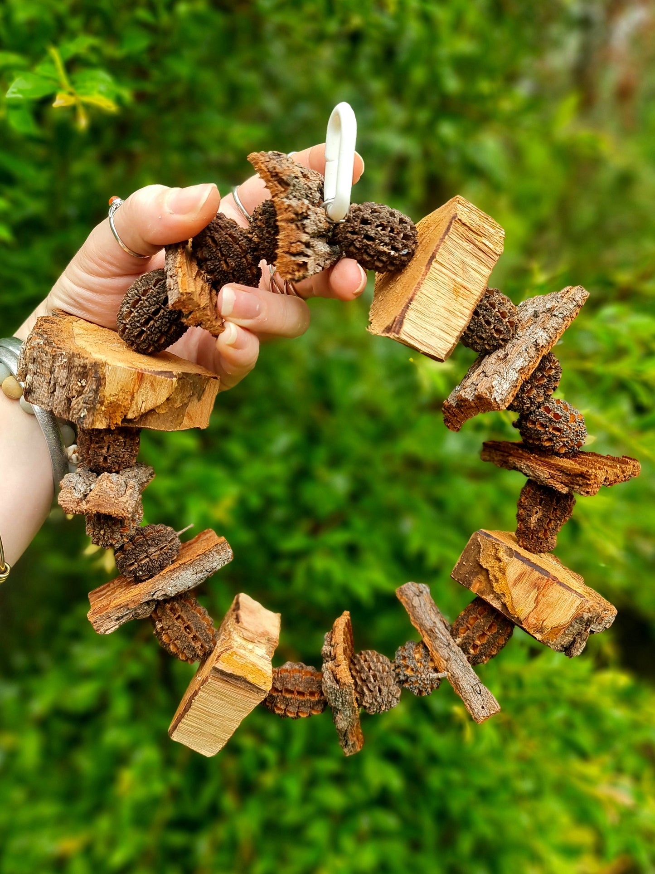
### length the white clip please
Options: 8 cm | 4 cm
4 cm

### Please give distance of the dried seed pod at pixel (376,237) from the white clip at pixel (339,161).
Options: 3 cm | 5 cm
3 cm

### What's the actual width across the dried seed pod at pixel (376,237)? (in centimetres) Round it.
2 cm

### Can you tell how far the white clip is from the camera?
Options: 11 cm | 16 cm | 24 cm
24 cm

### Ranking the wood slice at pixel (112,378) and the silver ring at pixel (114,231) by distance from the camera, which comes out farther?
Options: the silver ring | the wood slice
the silver ring

